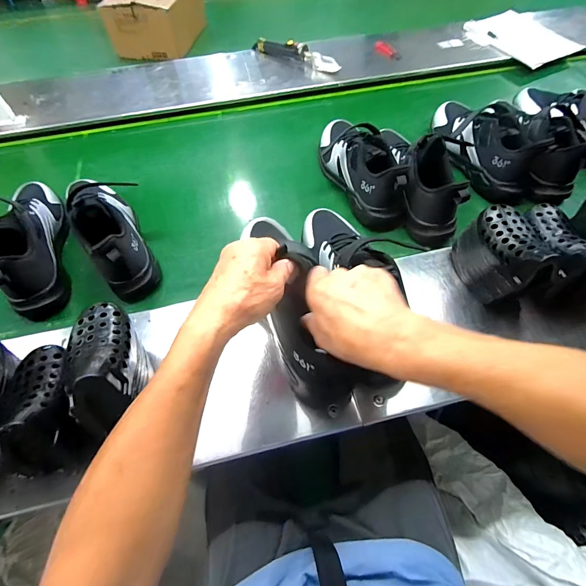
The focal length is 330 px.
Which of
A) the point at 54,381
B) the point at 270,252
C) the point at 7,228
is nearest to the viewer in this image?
the point at 270,252

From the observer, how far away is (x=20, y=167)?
87.6 centimetres

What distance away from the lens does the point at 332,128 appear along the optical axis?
0.711m

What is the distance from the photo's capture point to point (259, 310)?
30.1 cm

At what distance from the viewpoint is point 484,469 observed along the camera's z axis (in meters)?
0.686

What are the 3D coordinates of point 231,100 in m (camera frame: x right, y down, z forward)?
(-0.165, -0.518, 0.865)

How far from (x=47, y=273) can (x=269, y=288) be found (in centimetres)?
44.6

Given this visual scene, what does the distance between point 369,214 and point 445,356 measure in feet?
1.363

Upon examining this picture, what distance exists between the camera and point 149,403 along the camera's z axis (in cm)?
25.5

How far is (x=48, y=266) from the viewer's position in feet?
1.752

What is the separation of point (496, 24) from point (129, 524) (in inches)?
56.73

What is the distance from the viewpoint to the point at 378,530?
1.614 ft

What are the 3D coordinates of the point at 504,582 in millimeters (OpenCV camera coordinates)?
(372, 508, 599)

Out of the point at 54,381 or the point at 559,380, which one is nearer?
the point at 559,380

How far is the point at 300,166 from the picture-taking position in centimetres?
74.0

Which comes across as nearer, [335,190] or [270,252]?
[270,252]

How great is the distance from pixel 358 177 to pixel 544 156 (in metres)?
0.331

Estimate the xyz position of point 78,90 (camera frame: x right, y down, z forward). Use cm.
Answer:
(-56.6, -53.6, 84.1)

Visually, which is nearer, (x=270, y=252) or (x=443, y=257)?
(x=270, y=252)

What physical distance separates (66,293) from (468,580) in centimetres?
87.3

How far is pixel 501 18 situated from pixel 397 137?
2.424 feet

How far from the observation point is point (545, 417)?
8.86 inches

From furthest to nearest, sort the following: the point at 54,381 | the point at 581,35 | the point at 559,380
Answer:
1. the point at 581,35
2. the point at 54,381
3. the point at 559,380
